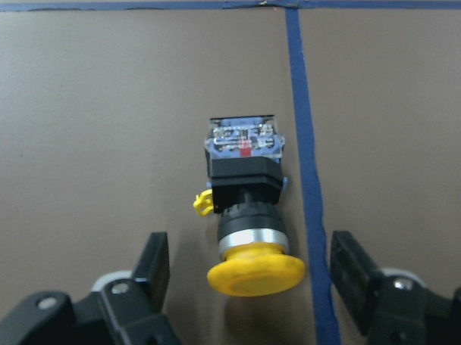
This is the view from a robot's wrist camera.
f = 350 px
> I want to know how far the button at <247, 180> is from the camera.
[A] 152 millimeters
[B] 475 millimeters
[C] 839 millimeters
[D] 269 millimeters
[A] 152 millimeters
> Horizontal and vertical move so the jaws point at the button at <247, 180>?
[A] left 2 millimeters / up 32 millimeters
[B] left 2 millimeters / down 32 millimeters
[A] left 2 millimeters / up 32 millimeters
